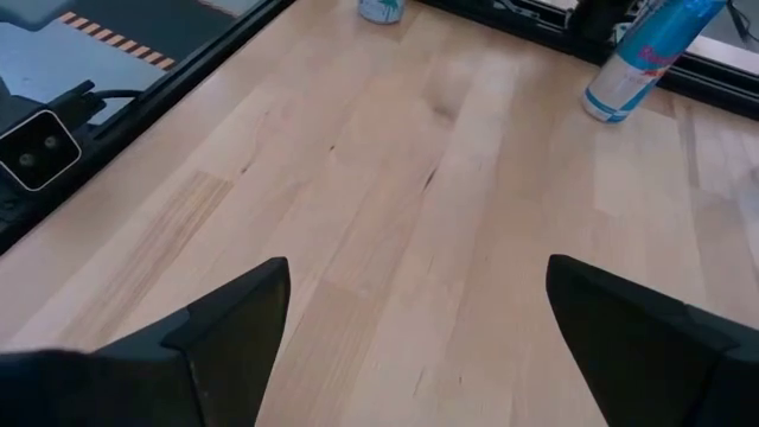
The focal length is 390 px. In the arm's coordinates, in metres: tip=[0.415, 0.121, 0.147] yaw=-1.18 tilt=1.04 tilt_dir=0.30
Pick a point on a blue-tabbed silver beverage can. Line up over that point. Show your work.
Blue-tabbed silver beverage can: pixel (670, 23)
Going straight down, the gripper lands at: (357, 400)
Error right in the picture: about 0.248 m
Error up in the picture: about 0.282 m
Picture right, in the arm's axes = (cos(yaw), sin(yaw)) = (cos(-1.18), sin(-1.18)) = (0.381, -0.925)
Picture up, in the arm's axes = (-sin(yaw), cos(yaw)) = (0.925, 0.381)
Move = error right * picture right + error up * picture up = 0.248 * (0.381, -0.925) + 0.282 * (0.925, 0.381) = (0.355, -0.122) m
Goal = tip + move = (0.415, 0.121) + (0.355, -0.122) = (0.770, -0.001) m
Distance to move = sqrt(0.355^2 + (-0.122)^2) = 0.375 m
Lined up already (within 0.02 m)? 0.375 >= 0.02, so no
